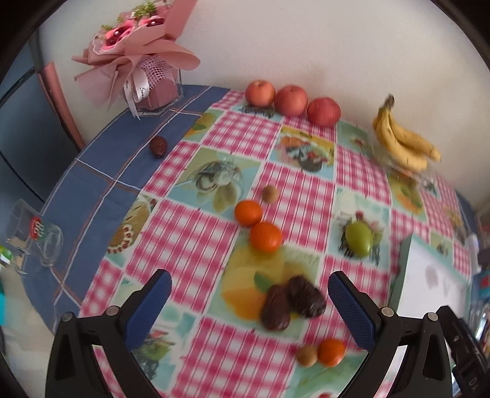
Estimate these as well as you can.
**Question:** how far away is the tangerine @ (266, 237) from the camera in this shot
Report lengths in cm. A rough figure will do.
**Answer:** 22cm

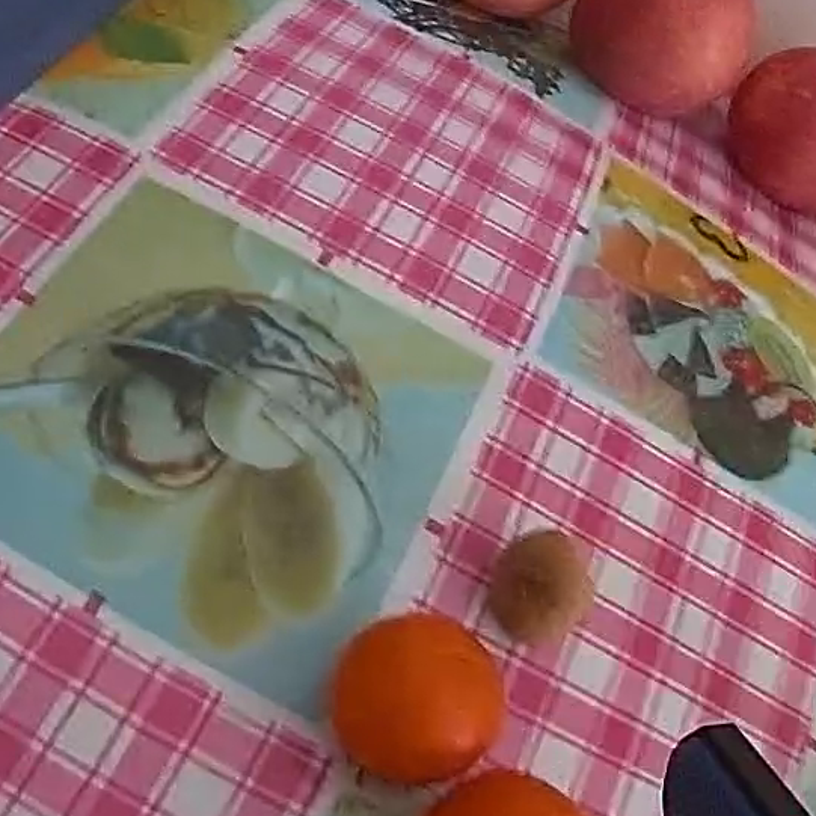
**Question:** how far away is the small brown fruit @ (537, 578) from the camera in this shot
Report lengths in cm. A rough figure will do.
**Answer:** 20cm

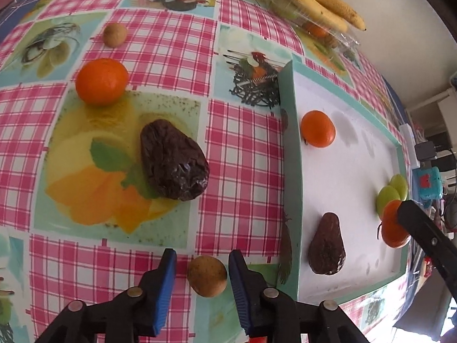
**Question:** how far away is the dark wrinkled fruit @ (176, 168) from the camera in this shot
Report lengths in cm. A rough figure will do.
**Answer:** 11cm

